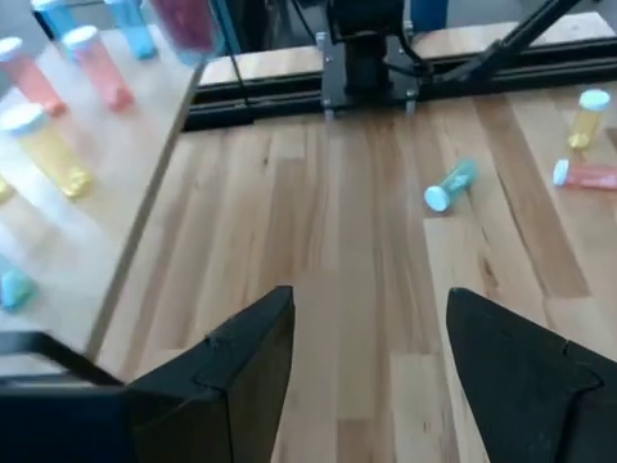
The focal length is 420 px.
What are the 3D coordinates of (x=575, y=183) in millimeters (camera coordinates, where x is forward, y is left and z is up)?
(398, -269, 49)

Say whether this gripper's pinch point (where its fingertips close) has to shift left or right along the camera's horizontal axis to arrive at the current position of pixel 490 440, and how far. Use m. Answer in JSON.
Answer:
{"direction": "right", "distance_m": 0.018}

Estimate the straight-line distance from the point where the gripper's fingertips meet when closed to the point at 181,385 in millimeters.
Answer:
61

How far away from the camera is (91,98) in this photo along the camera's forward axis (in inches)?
15.36

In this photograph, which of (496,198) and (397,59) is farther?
(397,59)

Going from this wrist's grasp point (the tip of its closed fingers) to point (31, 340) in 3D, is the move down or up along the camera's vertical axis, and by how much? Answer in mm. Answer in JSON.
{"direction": "down", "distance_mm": 28}

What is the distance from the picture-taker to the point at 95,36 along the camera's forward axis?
0.34 meters

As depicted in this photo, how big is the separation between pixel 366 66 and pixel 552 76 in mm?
231

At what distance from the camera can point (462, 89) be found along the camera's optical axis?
514 mm

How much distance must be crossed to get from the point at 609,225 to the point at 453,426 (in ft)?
0.79

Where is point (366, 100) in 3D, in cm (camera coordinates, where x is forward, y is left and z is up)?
(51.9, -7.4, 16.3)

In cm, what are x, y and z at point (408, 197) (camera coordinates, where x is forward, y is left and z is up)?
(43.4, -10.6, 3.6)

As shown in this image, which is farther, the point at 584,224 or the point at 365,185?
the point at 365,185

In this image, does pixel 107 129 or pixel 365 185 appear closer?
pixel 107 129

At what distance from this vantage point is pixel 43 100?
376 millimetres

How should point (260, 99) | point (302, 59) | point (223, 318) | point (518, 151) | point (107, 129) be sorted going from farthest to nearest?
point (302, 59)
point (260, 99)
point (518, 151)
point (223, 318)
point (107, 129)

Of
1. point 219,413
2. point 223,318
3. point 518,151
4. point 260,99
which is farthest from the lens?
point 260,99

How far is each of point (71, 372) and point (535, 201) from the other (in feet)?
1.32

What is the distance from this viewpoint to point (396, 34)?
48.3 centimetres

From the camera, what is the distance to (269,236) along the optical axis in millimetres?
438

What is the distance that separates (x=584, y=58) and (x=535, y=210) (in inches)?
10.57

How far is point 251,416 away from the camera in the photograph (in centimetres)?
6.8

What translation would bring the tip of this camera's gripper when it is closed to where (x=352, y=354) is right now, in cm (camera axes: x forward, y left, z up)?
(23.2, -1.8, -8.1)

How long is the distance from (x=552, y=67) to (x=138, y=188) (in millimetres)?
502

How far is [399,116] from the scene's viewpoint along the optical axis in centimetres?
52.1

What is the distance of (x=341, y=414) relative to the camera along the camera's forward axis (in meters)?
0.31

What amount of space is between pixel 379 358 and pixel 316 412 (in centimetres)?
6.4
